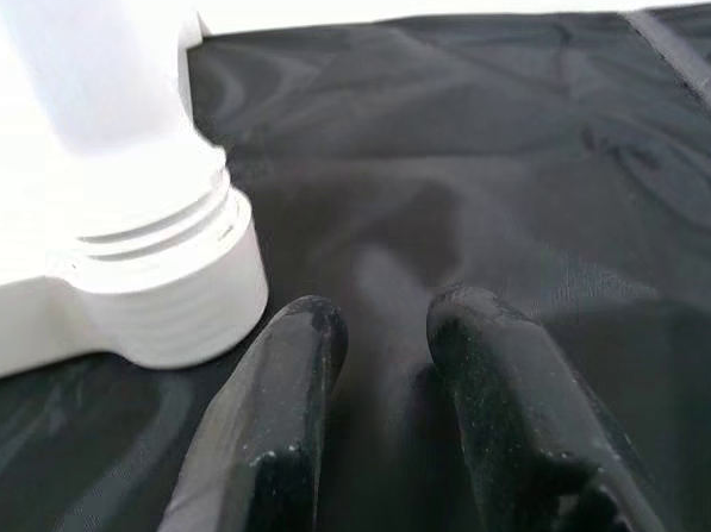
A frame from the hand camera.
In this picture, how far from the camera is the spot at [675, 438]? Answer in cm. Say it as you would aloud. Ten centimetres
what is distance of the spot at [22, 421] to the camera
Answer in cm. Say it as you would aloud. Eleven centimetres
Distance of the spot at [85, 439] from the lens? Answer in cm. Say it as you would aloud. Eleven centimetres
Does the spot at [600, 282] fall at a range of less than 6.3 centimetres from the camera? No
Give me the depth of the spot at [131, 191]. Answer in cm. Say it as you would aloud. Nine centimetres
